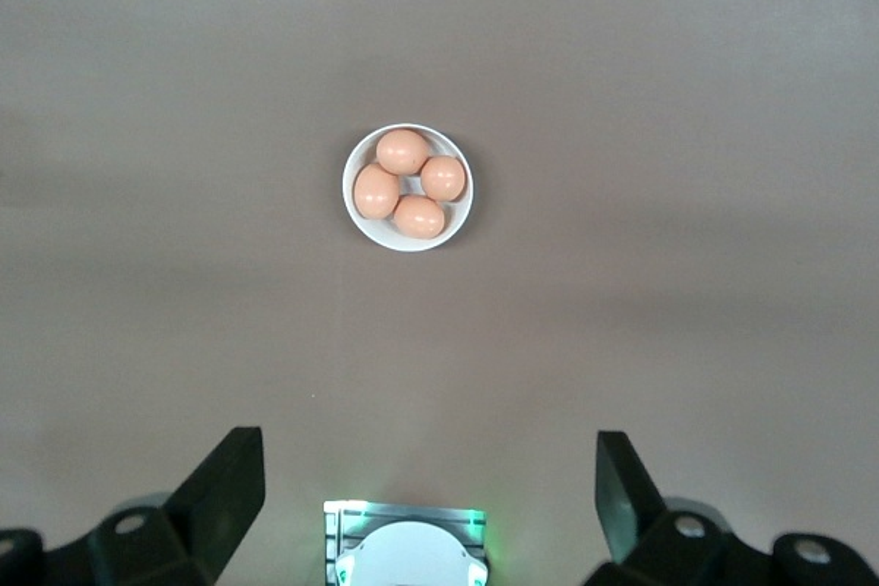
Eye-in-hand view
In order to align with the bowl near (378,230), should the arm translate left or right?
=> left
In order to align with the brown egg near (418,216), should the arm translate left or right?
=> left
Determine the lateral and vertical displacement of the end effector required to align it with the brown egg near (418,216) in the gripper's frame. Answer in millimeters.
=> left: 36, up: 36
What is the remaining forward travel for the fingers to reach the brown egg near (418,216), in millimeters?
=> 371
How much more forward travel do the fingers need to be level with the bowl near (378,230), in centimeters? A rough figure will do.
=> 38
